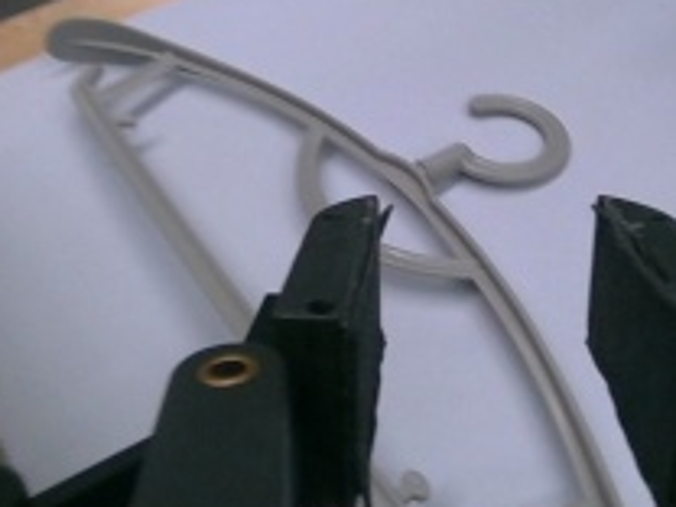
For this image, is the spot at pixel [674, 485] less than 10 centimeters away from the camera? Yes.
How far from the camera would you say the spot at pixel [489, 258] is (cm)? 29.0
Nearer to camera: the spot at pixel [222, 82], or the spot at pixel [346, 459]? spot at pixel [346, 459]
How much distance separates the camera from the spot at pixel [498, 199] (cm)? 31.0
